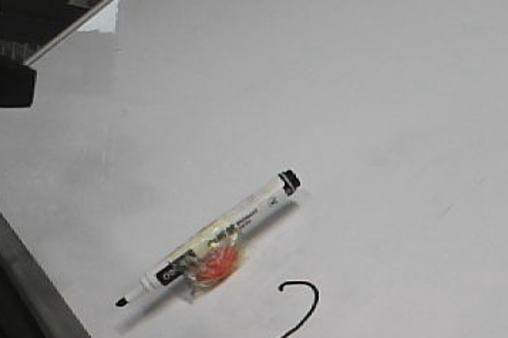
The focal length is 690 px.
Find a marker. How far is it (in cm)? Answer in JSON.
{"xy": [269, 198], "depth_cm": 43.7}
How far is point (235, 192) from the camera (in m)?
0.495
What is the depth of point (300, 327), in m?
0.382
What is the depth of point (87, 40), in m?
0.817
